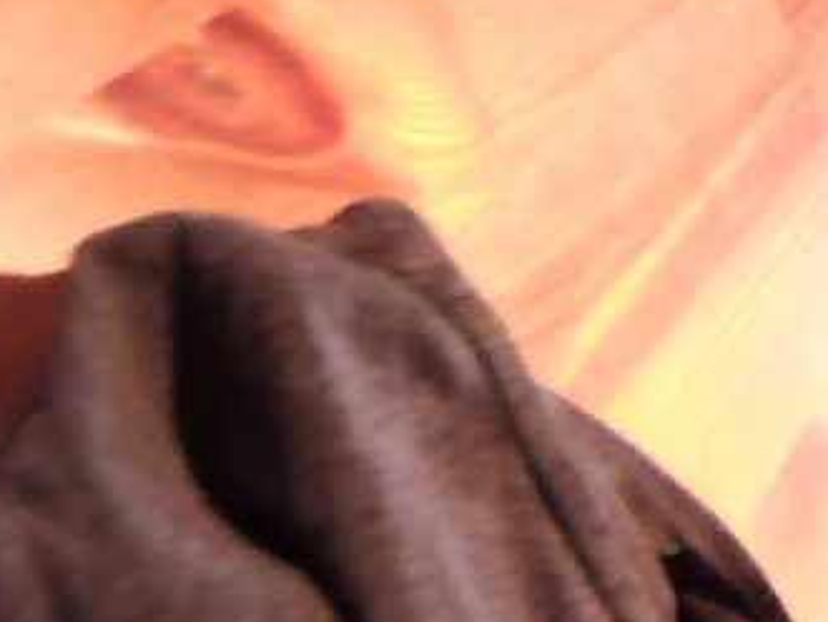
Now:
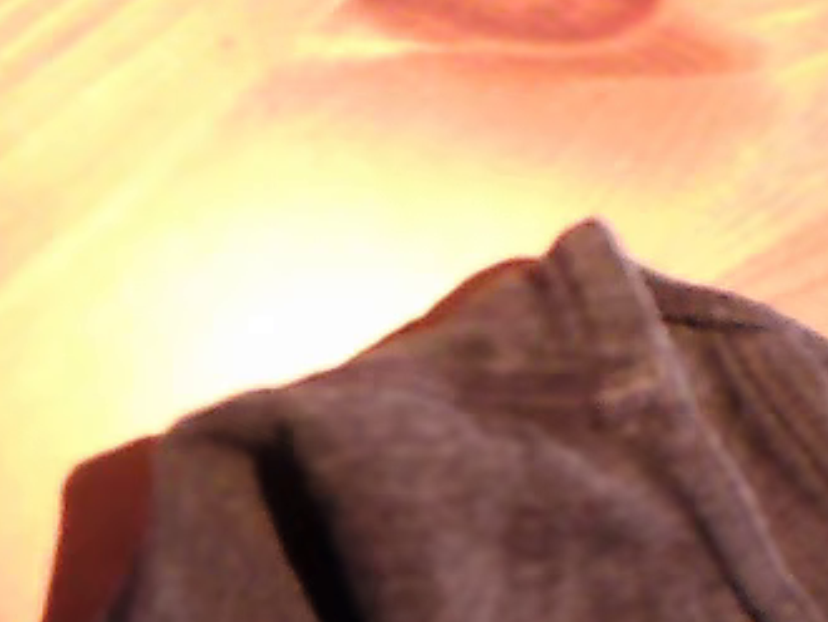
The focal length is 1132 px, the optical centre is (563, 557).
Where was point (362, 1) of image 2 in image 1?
[103, 95]
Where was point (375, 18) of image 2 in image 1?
[113, 111]
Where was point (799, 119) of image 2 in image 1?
[447, 243]
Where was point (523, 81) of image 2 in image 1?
[236, 181]
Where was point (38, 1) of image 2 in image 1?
out of view
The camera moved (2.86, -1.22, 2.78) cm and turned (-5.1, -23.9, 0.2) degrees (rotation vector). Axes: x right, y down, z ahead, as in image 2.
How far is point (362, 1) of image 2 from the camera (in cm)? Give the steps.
Same point in image 1: (103, 95)
Lens distortion: small
With the camera's turn undone = (103, 95) rotated by (5.1, 23.9, -0.2) degrees = (589, 13)
Shift in x = 589 − 362 = 227 px
Pixels from centre = 589 − 563 = 26 px
Depth = (focal length × move right − pixels from centre × move ahead) / shift = (1132 × 2.86 − 26 × 2.78) / 227 = (3237.52 − 72.28) / 227 = 3165.24 / 227 = 13.9 cm
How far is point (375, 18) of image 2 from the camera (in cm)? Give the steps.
Same point in image 1: (113, 111)
Lens distortion: small
With the camera's turn undone = (113, 111) rotated by (5.1, 23.9, -0.2) degrees = (598, 27)
Shift in x = 598 − 375 = 223 px
Pixels from centre = 598 − 563 = 35 px
Depth = (focal length × move right − pixels from centre × move ahead) / shift = (1132 × 2.86 − 35 × 2.78) / 223 = (3237.52 − 97.3) / 223 = 3140.22 / 223 = 14.1 cm
